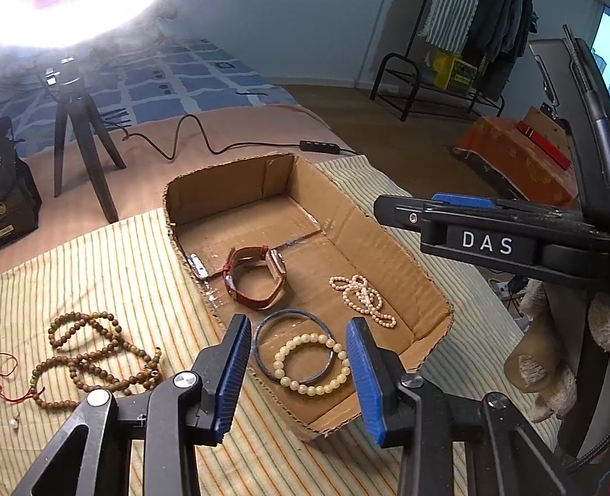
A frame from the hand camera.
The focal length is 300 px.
Which is at less depth: the black tripod @ (92, 157) or the point at (307, 83)?
Answer:
The black tripod @ (92, 157) is closest.
If I drew a straight line from the black tripod @ (92, 157) to the open cardboard box @ (397, 253), how long would it be (mm)?
Answer:
Approximately 347 mm.
Estimate the true distance between the point at (497, 310) and the red-strap watch @ (255, 277). (Unit: mm)
Answer:
~322 mm
Depth of the open cardboard box @ (397, 253) from the viewer (mm)?
Answer:
Approximately 277 mm.
Distance from camera: which is greater, the point at (116, 371) or the point at (94, 223)?
Answer:
That would be the point at (94, 223).
Let me know the depth of the point at (126, 253). (Unit: mm)
Answer:
Close to 273 mm.
How far does the camera sit from the red-strap watch @ (255, 277) (mm)?
Answer:
Close to 286 mm.
Quick one: depth of the point at (128, 99) (mm)?
Answer:
Depth: 555 mm.
